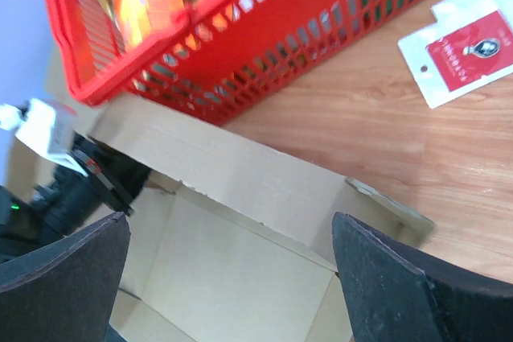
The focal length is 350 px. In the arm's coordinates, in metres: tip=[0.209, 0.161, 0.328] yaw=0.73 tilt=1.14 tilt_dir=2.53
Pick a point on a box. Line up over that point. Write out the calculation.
Box: at (229, 308)
Going straight down, the gripper lands at: (298, 234)
Offset right in the picture: about -0.165 m
Offset up in the picture: about -0.090 m
Picture right, in the arm's axes = (cos(yaw), sin(yaw)) = (cos(0.73), sin(0.73)) = (0.745, 0.667)
Picture up, in the arm's axes = (-sin(yaw), cos(yaw)) = (-0.667, 0.745)
Move = offset right * picture right + offset up * picture up = -0.165 * (0.745, 0.667) + (-0.090) * (-0.667, 0.745) = (-0.063, -0.177) m
Goal = tip + move = (0.209, 0.161) + (-0.063, -0.177) = (0.146, -0.016) m
Distance to move = sqrt((-0.063)^2 + (-0.177)^2) = 0.188 m
Already lined up (within 0.02 m)? 0.188 >= 0.02, so no
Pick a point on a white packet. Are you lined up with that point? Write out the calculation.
White packet: at (461, 52)
Going straight down, the gripper lands at: (298, 234)
Offset right in the picture: about 0.151 m
Offset up in the picture: about 0.217 m
Picture right, in the arm's axes = (cos(yaw), sin(yaw)) = (cos(0.73), sin(0.73)) = (0.745, 0.667)
Picture up, in the arm's axes = (-sin(yaw), cos(yaw)) = (-0.667, 0.745)
Move = offset right * picture right + offset up * picture up = 0.151 * (0.745, 0.667) + 0.217 * (-0.667, 0.745) = (-0.032, 0.262) m
Goal = tip + move = (0.209, 0.161) + (-0.032, 0.262) = (0.177, 0.423) m
Distance to move = sqrt((-0.032)^2 + 0.262^2) = 0.264 m
Lined up (within 0.02 m)? 0.264 >= 0.02, so no
